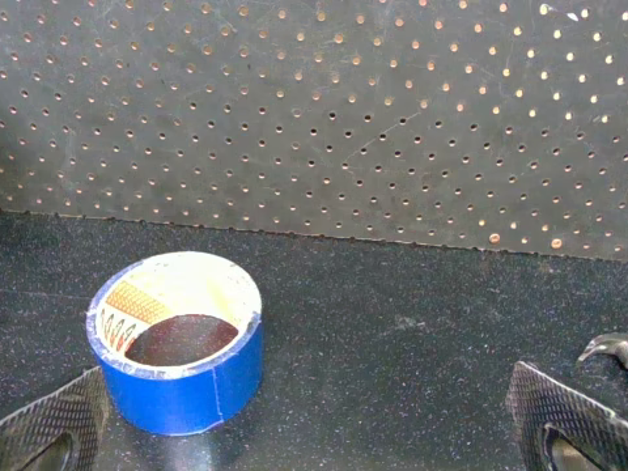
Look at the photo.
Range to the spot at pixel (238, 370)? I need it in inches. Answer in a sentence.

From where the picture was taken, the spot at pixel (238, 370) is about 8.6 inches away.

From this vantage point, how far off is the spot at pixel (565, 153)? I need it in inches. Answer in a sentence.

From the lens, the spot at pixel (565, 153) is about 12.3 inches away.

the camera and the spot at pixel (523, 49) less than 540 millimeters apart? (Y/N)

Y

